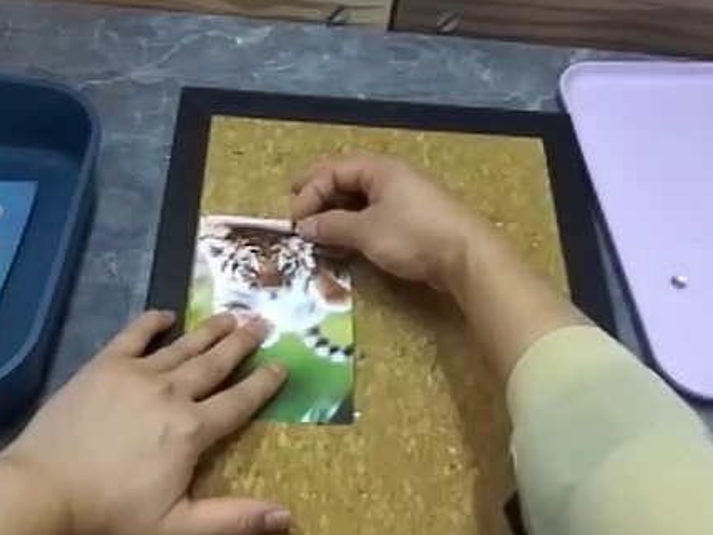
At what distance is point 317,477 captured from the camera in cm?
51.5

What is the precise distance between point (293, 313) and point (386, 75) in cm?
24.9

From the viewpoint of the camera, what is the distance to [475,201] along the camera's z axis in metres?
0.651

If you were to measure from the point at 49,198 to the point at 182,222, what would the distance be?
96 millimetres

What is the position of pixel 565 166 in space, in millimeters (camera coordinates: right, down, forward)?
(153, -75, 677)

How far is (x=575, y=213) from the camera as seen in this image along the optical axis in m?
0.651

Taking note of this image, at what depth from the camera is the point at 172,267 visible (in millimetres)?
576

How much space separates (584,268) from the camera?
0.623 meters

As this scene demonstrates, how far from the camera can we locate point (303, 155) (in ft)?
2.143

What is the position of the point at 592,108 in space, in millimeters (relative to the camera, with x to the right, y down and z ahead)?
(184, -125, 715)

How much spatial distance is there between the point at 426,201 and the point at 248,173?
0.157 m

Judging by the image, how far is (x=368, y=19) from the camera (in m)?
0.765

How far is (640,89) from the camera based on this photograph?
0.735m

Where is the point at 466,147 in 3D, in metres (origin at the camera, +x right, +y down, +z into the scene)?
(0.081, -0.089, 0.676)

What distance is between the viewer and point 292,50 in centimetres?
74.0
